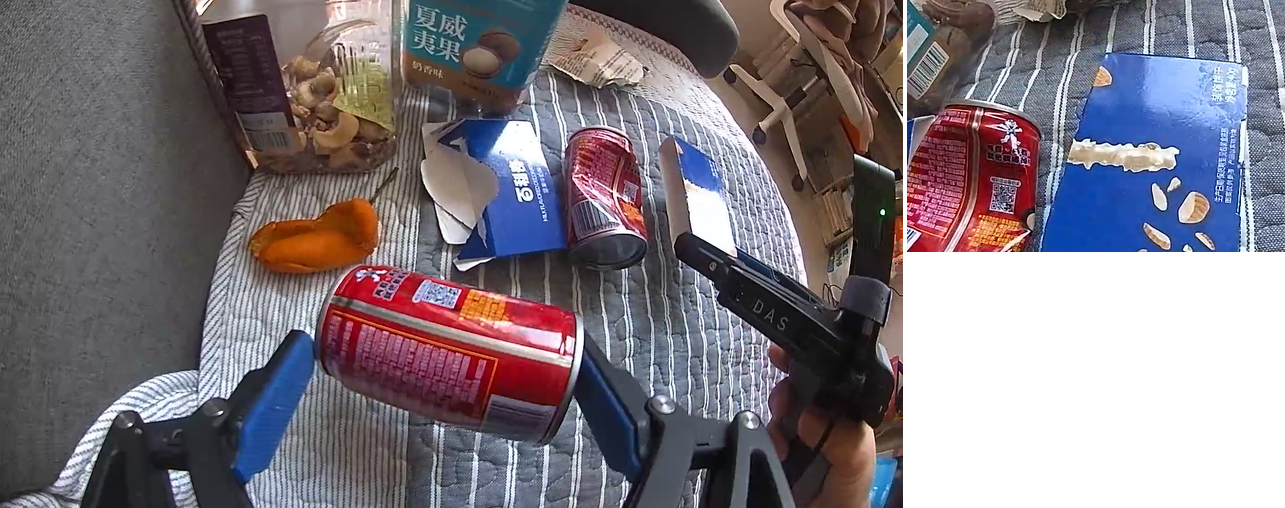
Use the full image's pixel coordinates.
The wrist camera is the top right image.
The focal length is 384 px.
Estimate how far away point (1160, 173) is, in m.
0.12
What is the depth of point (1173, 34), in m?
0.19
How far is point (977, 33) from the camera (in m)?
0.22
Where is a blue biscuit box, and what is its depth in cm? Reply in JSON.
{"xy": [1142, 188], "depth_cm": 11.4}
